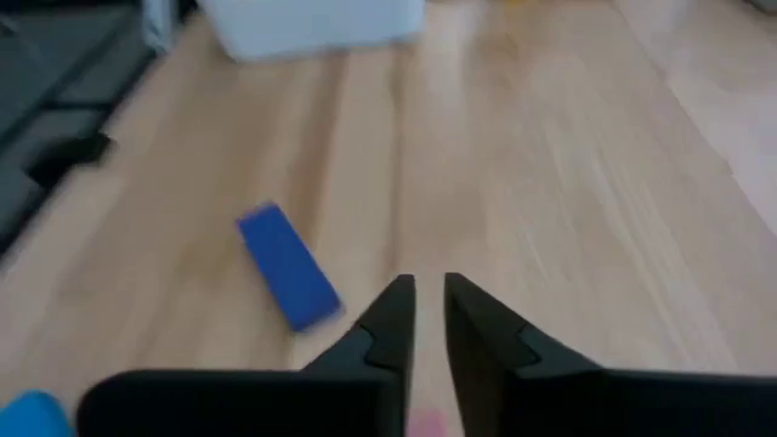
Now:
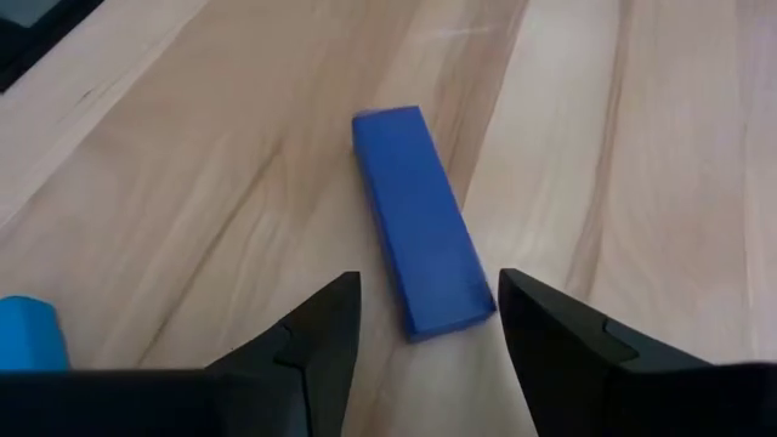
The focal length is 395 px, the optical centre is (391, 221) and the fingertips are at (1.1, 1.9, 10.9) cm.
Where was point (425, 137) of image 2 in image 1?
[285, 221]
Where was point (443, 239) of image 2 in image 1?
[306, 277]
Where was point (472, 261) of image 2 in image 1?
[325, 284]
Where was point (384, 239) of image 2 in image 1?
[270, 288]
